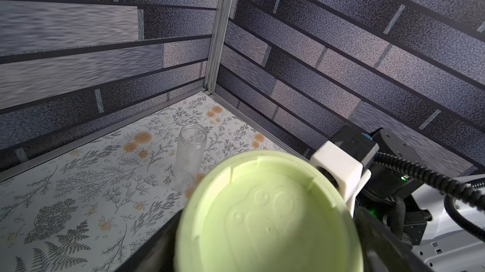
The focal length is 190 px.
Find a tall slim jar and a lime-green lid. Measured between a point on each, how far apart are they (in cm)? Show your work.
Tall slim jar: pixel (193, 133), depth ≈ 38.6 cm
Lime-green lid: pixel (265, 223), depth ≈ 8.6 cm
Offset across the image ≈ 15.5 cm
Depth offset = 38.6 - 8.6 = 30.0 cm
Total distance = √(offset across the image² + depth offset²) = √(15.5² + 30.0²) = 33.8 cm
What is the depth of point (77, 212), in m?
0.363
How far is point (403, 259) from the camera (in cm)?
6.3
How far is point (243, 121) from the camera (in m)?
0.740
